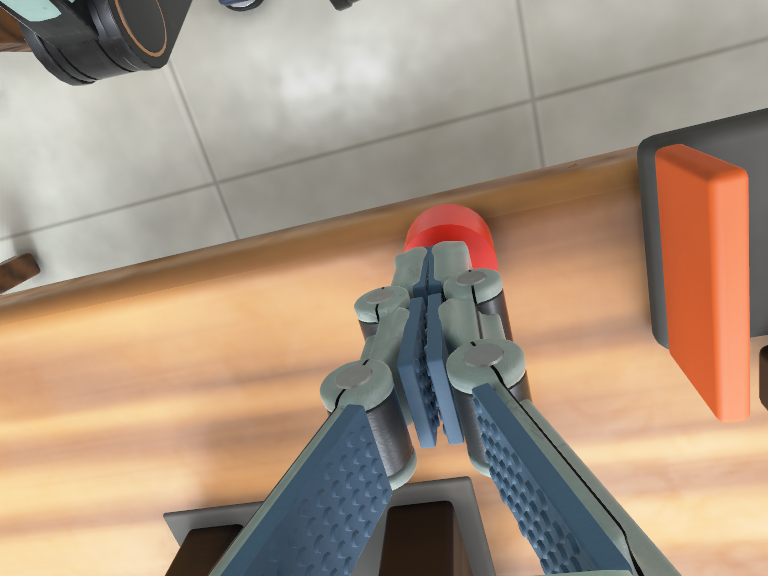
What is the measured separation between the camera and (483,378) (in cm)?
10.1

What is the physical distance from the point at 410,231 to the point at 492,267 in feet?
0.12

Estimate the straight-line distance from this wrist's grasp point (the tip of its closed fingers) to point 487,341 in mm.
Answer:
58

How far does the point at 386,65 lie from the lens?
902mm

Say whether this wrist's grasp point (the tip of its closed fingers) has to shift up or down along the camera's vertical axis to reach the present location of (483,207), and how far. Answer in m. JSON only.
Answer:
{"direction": "up", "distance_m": 0.037}

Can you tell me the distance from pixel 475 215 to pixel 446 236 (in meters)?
0.03

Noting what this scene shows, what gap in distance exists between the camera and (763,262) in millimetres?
194

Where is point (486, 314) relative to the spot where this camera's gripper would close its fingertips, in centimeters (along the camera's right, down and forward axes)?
(1.0, 0.3, -2.9)

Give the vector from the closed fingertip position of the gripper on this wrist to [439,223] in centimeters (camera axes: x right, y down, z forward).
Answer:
(0.3, -2.7, 2.2)

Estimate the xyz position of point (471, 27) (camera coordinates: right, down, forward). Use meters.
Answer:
(0.143, -0.424, 0.864)

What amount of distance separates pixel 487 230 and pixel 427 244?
2.9 centimetres

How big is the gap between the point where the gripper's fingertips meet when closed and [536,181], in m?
0.09

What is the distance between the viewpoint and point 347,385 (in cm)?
11.0

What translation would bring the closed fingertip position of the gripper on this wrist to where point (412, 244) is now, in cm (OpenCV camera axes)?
(-0.6, -2.0, 2.5)

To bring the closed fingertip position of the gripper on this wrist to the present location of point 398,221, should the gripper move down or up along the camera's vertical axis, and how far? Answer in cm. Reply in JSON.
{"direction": "up", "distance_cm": 3.2}

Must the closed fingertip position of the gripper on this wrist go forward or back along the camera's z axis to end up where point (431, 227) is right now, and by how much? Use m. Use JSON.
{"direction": "forward", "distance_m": 0.021}

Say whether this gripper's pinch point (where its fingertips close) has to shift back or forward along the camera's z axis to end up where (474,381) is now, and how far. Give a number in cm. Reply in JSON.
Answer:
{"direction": "back", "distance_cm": 6.8}

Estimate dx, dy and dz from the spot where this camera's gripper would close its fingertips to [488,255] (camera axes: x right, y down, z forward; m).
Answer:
(0.021, -0.015, 0.023)

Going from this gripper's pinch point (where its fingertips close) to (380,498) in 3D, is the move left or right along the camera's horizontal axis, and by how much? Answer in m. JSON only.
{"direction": "left", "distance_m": 0.018}

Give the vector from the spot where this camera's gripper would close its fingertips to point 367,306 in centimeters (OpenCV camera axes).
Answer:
(-2.1, 0.1, -2.4)
